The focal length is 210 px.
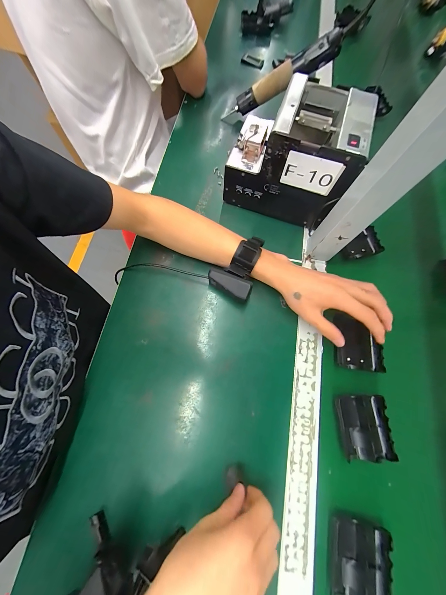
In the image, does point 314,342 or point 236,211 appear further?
point 236,211

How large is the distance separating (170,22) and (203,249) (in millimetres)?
381

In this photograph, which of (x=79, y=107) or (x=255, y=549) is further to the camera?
(x=79, y=107)

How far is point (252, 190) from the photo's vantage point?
0.354 metres

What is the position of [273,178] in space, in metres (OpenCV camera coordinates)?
(0.076, -0.179, 0.320)

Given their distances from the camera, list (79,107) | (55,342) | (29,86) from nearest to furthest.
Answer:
(55,342)
(79,107)
(29,86)

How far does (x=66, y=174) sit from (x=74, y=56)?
11.72 inches

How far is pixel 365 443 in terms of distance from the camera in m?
0.288

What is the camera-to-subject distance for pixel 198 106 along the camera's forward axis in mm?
479

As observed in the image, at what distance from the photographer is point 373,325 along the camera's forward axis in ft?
0.917

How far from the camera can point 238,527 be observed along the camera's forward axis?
205 millimetres

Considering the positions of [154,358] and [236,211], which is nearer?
[154,358]

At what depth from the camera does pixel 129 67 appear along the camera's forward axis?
0.385 m

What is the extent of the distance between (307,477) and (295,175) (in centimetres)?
41.5

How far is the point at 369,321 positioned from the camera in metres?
0.280

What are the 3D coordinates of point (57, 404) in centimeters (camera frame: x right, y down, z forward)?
(-18.5, 12.0, 23.9)

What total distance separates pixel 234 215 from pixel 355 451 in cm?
42.6

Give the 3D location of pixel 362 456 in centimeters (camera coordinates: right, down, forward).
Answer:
(18.7, 21.4, 28.7)

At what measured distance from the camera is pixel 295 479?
282 mm

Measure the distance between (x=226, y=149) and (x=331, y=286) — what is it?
0.369m

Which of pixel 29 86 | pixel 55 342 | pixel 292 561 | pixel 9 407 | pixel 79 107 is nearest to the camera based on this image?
pixel 9 407

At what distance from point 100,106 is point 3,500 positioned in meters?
0.590

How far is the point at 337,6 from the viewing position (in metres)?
0.616
